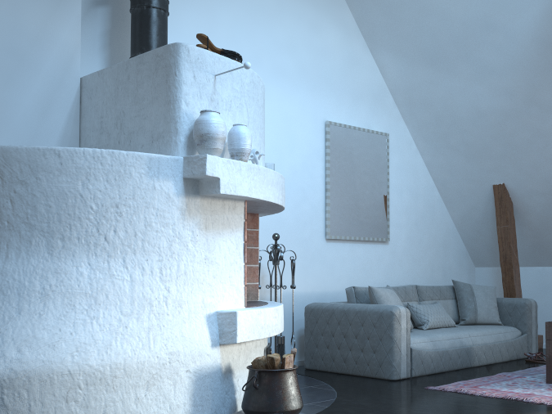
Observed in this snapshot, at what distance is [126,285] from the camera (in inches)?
164

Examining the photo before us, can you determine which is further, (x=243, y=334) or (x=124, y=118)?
(x=124, y=118)

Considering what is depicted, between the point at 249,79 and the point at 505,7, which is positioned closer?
the point at 249,79

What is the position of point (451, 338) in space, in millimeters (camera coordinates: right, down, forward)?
(1606, 1200, 6495)

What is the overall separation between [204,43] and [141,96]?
1.73 ft

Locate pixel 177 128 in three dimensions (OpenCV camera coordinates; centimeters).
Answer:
(-60, -48, 451)

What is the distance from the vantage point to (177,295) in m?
4.34

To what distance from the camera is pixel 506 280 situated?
26.1ft

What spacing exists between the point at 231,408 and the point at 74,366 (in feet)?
3.92

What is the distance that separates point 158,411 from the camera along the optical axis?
4118 mm

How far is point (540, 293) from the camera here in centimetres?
827

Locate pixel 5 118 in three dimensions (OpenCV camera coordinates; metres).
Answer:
(-1.80, -0.59, 5.03)

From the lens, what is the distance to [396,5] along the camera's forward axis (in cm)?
730

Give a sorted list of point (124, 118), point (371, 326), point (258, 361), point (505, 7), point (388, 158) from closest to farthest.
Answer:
point (258, 361)
point (124, 118)
point (371, 326)
point (505, 7)
point (388, 158)

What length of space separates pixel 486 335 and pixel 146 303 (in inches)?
154

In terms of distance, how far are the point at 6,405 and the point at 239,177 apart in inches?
73.2

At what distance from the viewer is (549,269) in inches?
323

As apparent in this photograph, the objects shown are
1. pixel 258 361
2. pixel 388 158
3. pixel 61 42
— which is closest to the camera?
pixel 258 361

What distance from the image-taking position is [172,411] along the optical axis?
4188 mm

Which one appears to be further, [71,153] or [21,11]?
[21,11]

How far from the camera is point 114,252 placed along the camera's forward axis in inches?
165

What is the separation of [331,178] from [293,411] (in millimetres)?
3340

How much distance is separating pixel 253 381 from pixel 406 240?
412cm
